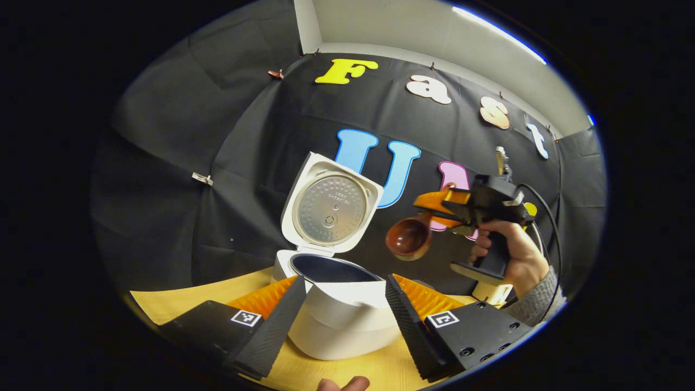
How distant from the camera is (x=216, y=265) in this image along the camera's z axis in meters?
0.538

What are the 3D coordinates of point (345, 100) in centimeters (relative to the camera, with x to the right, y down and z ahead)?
(-1.1, -51.6, 68.1)

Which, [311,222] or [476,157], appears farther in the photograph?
[476,157]

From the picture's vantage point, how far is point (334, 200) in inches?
16.90

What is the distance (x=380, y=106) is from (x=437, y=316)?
2.637 feet

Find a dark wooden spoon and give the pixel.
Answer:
(407, 239)

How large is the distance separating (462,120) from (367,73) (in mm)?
555

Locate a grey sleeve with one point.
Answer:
[535,296]

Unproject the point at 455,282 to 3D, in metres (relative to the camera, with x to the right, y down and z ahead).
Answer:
(0.503, 0.438, 0.606)

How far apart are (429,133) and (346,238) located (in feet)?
1.881

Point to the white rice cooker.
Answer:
[339, 320]

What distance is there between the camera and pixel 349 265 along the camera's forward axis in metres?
0.419

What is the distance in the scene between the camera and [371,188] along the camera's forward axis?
1.561ft

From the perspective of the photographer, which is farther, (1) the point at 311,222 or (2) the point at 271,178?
(2) the point at 271,178

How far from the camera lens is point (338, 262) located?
41.7 centimetres

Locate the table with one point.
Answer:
(179, 304)

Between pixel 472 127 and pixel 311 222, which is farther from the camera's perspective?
pixel 472 127

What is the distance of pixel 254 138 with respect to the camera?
69.6 cm

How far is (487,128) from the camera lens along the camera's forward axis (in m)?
0.569

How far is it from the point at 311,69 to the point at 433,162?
2.921 feet

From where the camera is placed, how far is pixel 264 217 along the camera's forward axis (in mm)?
700
